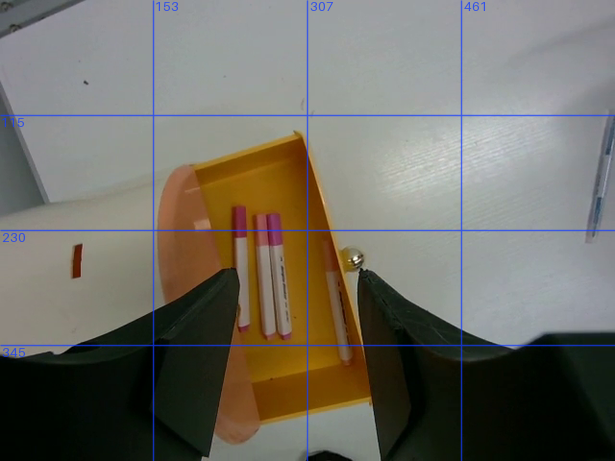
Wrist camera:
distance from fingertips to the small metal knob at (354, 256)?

17.4 cm

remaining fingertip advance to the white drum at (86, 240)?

6.6 cm

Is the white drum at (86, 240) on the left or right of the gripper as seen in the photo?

left

